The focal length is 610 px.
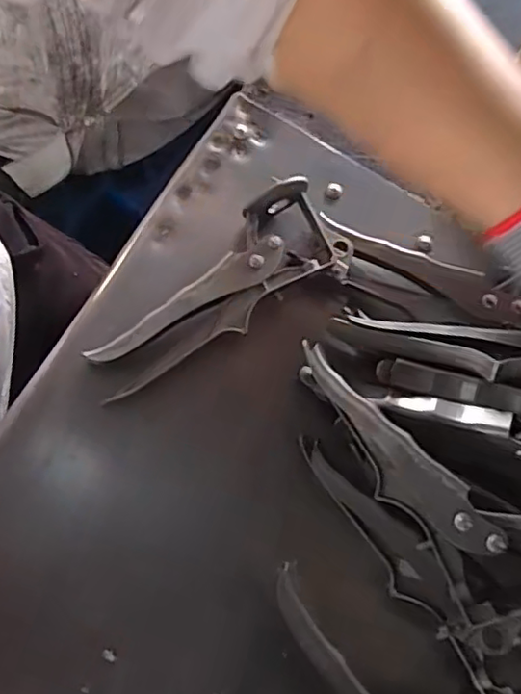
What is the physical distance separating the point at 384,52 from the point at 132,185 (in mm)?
968

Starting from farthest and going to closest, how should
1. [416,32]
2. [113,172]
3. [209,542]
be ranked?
1. [113,172]
2. [209,542]
3. [416,32]

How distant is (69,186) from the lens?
1102mm

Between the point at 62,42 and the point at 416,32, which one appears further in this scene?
the point at 62,42

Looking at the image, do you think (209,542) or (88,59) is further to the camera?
(88,59)

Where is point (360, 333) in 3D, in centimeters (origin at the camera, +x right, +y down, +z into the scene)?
(5.7, -0.9, 36.4)

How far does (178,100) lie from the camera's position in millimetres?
1061

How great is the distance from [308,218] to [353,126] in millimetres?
131

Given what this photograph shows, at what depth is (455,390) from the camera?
353 mm

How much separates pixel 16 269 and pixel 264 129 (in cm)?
20.5

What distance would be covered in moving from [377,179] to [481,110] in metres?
0.20

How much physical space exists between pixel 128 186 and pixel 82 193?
88mm

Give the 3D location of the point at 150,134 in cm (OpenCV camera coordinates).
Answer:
(-20.2, -39.3, 109.0)

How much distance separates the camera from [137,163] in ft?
3.67

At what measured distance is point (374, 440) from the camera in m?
0.34

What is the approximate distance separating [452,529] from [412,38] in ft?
0.75

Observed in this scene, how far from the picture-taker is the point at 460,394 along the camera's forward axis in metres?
0.35

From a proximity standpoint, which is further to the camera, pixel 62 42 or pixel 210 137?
pixel 62 42

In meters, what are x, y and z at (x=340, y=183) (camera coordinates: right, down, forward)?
(0.054, -0.112, 0.417)

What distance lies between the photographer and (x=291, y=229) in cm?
40.4

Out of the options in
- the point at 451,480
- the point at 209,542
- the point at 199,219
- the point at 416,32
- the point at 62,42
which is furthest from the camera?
the point at 62,42

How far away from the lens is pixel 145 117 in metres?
1.06

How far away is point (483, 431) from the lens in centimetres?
33.6
